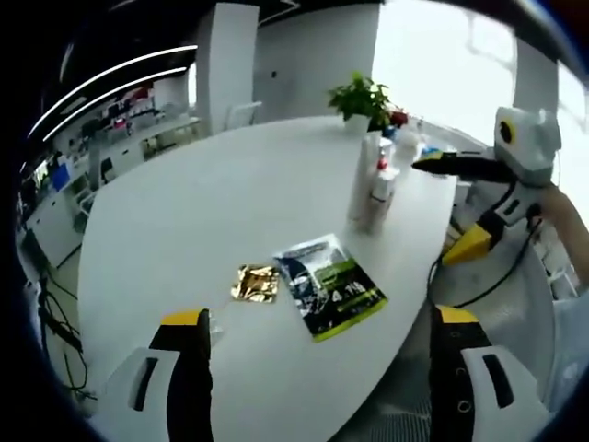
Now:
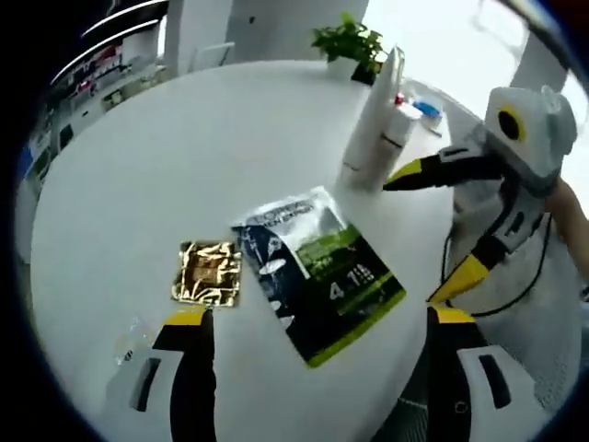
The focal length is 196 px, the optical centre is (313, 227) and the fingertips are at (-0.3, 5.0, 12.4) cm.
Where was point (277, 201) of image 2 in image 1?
[302, 243]
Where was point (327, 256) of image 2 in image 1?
[333, 276]
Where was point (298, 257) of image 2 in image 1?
[315, 276]
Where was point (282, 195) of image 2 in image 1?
[306, 239]
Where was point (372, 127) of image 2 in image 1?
[362, 189]
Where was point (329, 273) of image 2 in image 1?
[334, 286]
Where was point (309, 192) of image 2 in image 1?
[324, 238]
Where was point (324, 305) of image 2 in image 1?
[328, 304]
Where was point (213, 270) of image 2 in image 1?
[259, 281]
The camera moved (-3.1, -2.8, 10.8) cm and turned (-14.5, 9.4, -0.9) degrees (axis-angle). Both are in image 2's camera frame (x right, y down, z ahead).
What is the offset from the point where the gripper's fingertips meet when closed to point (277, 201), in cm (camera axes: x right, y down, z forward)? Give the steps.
Same point in image 1: (302, 243)
Lens distortion: too large to triangulate
Depth ≈ 21.3 cm
Right of the camera = (x - centre x) * depth / focal length = (277 - 313) * 21.3 / 196 = -3.9 cm
Down from the camera = (y - centre y) * depth / focal length = (201 - 227) * 21.3 / 196 = -2.8 cm
From the fingertips = (right, down, depth) - fingertips = (-3.9, -2.8, 21.3) - (-0.3, 5.0, 12.4) = (-3.6, -7.8, 8.9) cm
Would the fingertips close on that exact spot? no
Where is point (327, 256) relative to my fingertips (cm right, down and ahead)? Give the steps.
Same point in image 1: (333, 276)
Lens distortion: too large to triangulate
Depth ≈ 18.5 cm
Right of the camera = (x - centre x) * depth / focal length = (327 - 313) * 18.5 / 196 = 1.3 cm
Down from the camera = (y - centre y) * depth / focal length = (256 - 227) * 18.5 / 196 = 2.7 cm
From the fingertips = (right, down, depth) - fingertips = (1.3, 2.7, 18.5) - (-0.3, 5.0, 12.4) = (1.6, -2.3, 6.1) cm
Would the fingertips close on that exact spot? no
